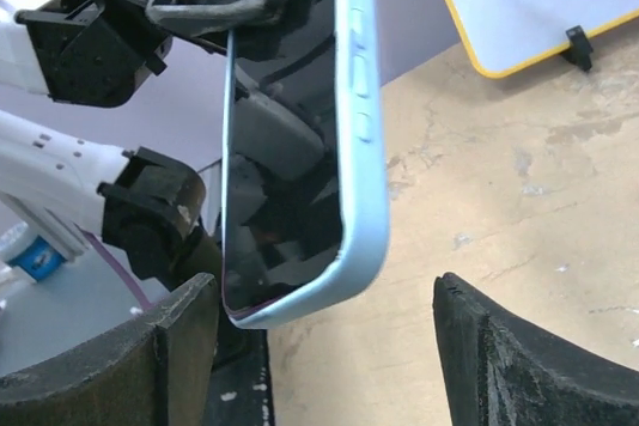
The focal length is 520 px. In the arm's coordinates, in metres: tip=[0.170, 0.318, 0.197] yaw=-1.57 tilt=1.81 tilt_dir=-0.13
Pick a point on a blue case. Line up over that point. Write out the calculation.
Blue case: at (348, 275)
Going straight down, the gripper lands at: (326, 282)
Offset right in the image ≈ 0.017 m
Offset up in the image ≈ -0.026 m
Image right, in the arm's axes = (cos(yaw), sin(yaw)) = (cos(-1.57), sin(-1.57)) = (0.001, -1.000)
Image up, in the arm's axes = (-sin(yaw), cos(yaw)) = (1.000, 0.001)
Move = offset right × image right + offset up × image up = 0.017 × (0.001, -1.000) + (-0.026) × (1.000, 0.001) = (-0.026, -0.017) m
Target = tip + move = (0.170, 0.318) + (-0.026, -0.017) = (0.144, 0.301) m
Distance to move = √((-0.026)² + (-0.017)²) = 0.031 m
Lined up to begin with (within 0.02 m)? 0.031 ≥ 0.02, so no
